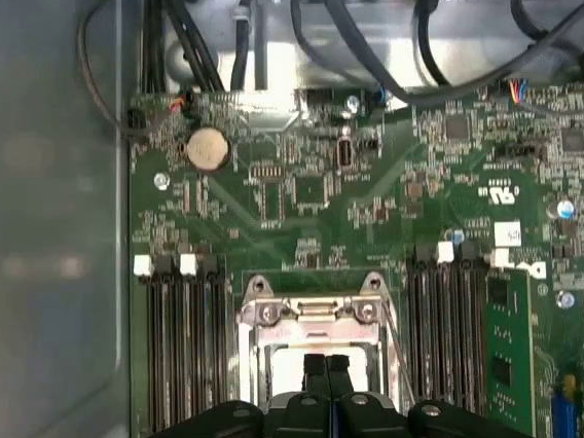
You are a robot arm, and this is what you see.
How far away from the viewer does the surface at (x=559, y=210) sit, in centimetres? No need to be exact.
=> 19 centimetres
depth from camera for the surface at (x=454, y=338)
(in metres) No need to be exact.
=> 0.19 metres
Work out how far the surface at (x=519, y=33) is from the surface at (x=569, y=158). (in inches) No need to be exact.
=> 3 inches
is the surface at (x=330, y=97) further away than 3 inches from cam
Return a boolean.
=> True
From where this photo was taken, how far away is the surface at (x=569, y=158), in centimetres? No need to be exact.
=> 20 centimetres
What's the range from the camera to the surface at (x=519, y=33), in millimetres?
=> 213 millimetres
